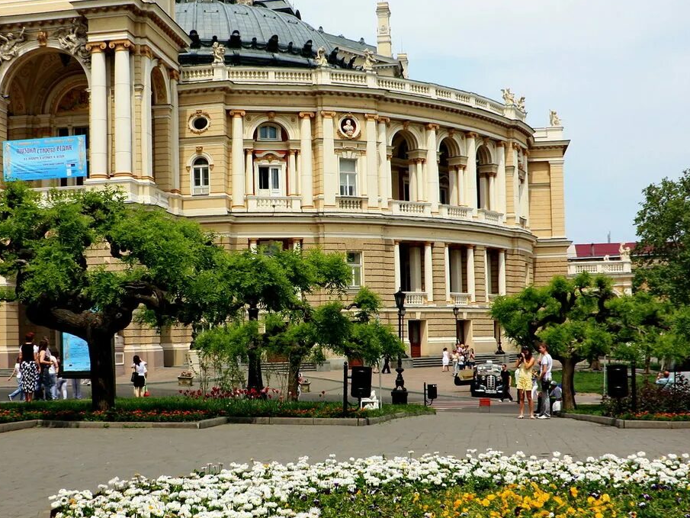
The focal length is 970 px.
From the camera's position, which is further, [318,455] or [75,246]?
[75,246]

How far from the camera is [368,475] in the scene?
10.6 meters

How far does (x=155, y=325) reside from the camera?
22.6 metres

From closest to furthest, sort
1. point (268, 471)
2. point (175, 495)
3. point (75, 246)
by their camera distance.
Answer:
point (175, 495)
point (268, 471)
point (75, 246)

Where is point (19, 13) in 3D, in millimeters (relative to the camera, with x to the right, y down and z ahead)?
(-16464, -12446, 48158)

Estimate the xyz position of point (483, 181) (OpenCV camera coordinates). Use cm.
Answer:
(912, -517, 6572)

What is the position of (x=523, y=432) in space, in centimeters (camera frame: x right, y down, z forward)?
(358, 351, 1990)

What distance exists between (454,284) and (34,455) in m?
47.9

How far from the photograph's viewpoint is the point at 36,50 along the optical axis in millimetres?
48386

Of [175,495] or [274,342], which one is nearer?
[175,495]

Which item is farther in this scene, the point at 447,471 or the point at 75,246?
the point at 75,246

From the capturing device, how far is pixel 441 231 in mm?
59138

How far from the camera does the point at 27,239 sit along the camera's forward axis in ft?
70.0

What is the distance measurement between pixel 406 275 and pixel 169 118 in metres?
17.0

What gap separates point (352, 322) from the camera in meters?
24.6

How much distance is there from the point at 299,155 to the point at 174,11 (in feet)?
36.1

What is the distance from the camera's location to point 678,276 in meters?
62.6

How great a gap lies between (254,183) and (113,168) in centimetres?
1224

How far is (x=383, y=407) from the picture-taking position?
25.7 metres

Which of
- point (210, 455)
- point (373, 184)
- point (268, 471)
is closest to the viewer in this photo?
point (268, 471)

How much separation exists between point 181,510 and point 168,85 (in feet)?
154

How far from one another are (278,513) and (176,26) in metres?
46.9

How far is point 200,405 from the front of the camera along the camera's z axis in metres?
22.4
